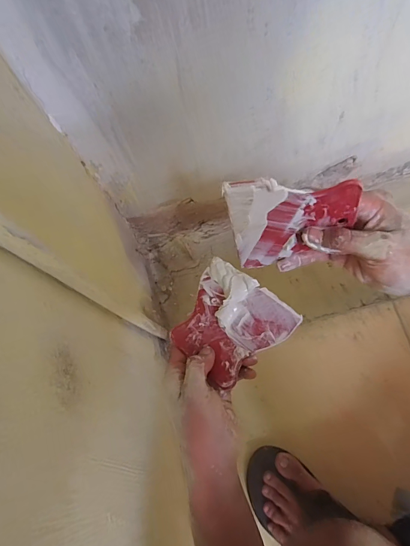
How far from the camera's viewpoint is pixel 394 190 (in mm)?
671

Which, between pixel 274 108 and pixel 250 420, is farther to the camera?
pixel 250 420

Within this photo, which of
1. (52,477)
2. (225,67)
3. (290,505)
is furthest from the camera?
(290,505)

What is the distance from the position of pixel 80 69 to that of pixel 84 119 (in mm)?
56

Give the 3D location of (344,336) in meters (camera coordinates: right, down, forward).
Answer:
(0.254, 0.116, 0.618)

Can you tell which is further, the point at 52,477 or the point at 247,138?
the point at 247,138

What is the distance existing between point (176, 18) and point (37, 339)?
0.26 m

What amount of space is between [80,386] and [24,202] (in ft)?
0.47

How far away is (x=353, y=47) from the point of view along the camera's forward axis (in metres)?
0.34

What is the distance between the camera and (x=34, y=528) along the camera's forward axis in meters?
0.17

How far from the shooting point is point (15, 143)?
24.0 cm

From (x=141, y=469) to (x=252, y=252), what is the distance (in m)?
0.26

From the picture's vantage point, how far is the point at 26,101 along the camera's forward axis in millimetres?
279

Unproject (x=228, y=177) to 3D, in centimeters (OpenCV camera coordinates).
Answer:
(3.4, -13.6, 48.3)

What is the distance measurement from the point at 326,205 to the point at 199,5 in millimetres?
185

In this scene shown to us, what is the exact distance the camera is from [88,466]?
24.9 cm

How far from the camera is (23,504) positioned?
171 mm

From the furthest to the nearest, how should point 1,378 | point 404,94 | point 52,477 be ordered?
point 404,94 → point 52,477 → point 1,378

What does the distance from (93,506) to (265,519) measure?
424 mm

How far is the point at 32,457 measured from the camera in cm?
18.5

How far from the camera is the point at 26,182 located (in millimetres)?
243

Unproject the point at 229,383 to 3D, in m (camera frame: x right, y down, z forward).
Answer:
(0.026, 0.117, 0.358)

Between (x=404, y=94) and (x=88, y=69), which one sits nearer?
(x=88, y=69)
